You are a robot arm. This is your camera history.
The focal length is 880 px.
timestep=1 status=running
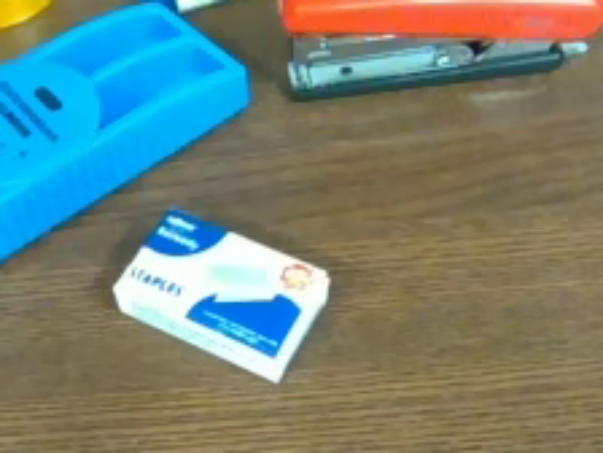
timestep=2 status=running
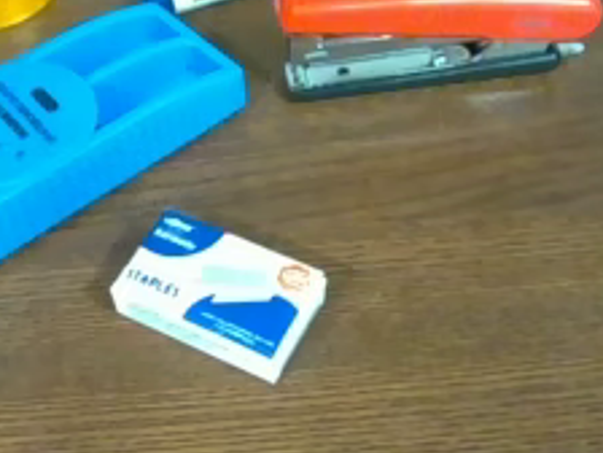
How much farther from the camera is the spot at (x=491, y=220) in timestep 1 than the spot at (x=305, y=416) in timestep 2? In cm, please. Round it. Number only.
4

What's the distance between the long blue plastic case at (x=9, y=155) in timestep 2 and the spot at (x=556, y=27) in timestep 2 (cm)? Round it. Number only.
18

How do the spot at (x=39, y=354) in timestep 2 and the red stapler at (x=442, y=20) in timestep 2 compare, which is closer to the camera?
spot at (x=39, y=354) in timestep 2

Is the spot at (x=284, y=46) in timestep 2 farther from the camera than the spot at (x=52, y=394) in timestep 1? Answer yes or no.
yes

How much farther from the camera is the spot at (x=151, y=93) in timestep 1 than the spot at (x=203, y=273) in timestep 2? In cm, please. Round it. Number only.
4

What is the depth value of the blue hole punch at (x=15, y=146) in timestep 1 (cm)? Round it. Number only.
25

